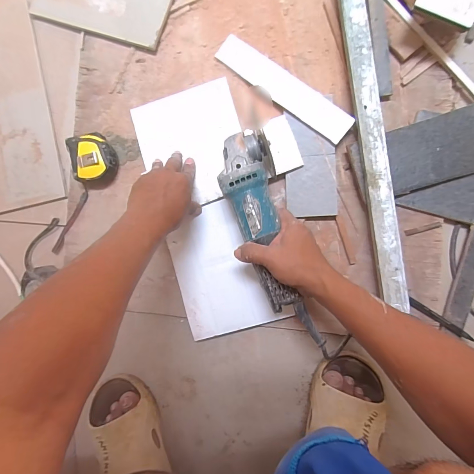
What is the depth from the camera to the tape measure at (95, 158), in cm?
50.5
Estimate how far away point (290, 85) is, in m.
0.471
